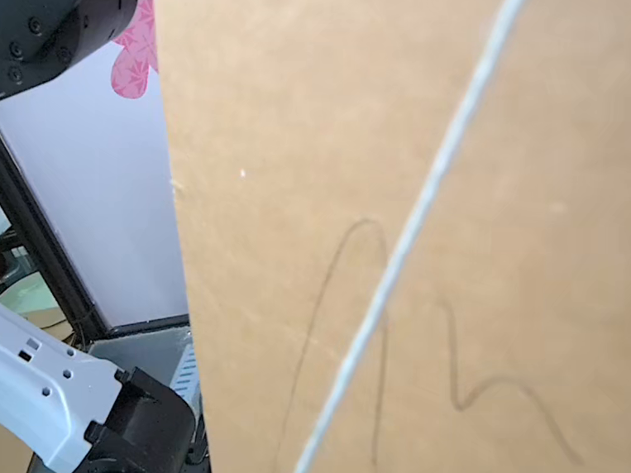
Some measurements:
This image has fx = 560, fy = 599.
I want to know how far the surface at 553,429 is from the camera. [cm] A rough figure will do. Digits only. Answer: 7
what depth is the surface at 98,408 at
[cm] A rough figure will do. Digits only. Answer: 35
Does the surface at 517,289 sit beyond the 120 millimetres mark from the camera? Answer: No
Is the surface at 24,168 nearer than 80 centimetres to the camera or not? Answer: Yes
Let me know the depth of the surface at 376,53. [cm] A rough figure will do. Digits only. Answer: 7
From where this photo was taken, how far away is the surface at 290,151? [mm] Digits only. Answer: 84
